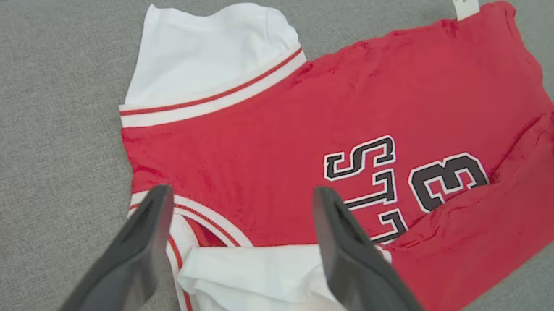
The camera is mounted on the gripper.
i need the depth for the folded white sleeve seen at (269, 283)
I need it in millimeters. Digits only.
219
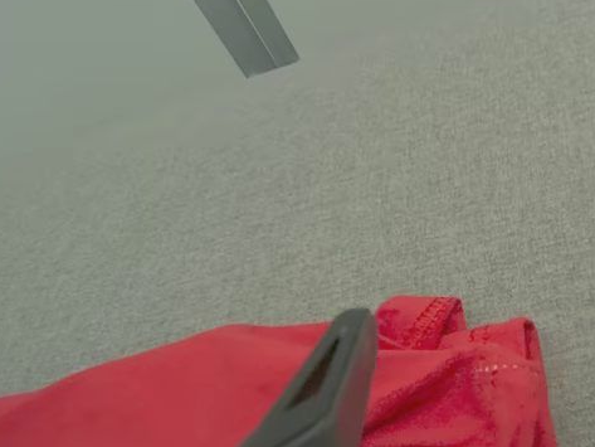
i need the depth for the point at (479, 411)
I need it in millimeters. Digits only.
145
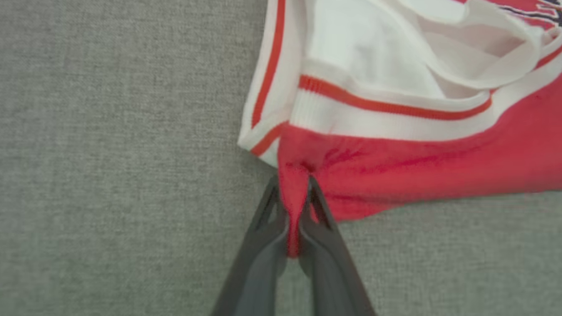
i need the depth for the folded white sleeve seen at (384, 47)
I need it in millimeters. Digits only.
118
